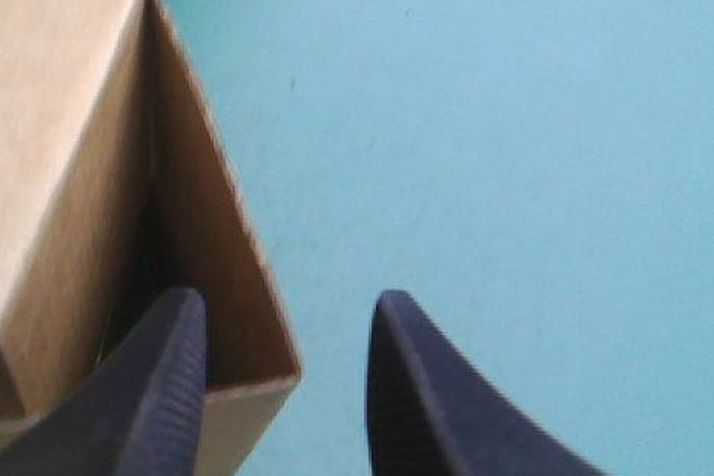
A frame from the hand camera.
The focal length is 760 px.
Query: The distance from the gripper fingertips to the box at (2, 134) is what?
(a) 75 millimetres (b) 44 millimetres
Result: a
